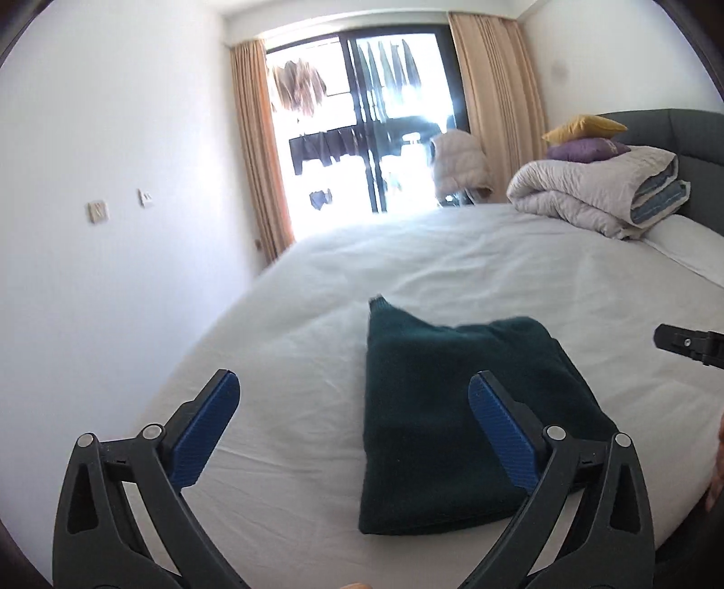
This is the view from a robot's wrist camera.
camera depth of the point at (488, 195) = 2159 mm
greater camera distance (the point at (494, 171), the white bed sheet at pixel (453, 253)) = the point at (494, 171)
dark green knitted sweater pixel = (453, 417)
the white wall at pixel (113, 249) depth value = 851 mm
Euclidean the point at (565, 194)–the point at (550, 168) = 147 mm
